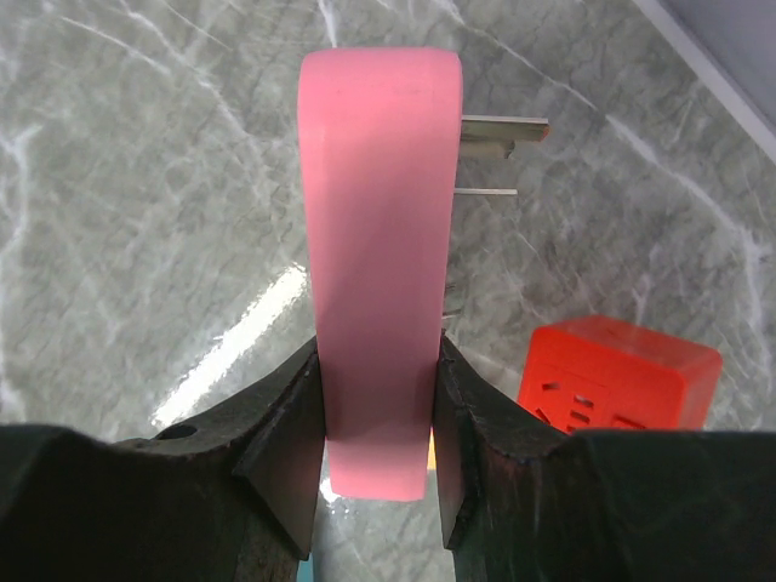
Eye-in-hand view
Query: Suppose the picture is reflected across a vertical line. Would the pink block at <377, 218> then sit to the left or right of the red cube socket?
Result: right
Query: If a robot misplaced the pink block at <377, 218> onto the red cube socket's location, which direction in the image fixes it, right or left?
Result: left
Query: Moving your eyes upward from the bottom of the picture, which do you hit first: the pink block at <377, 218> or the red cube socket?
Result: the red cube socket
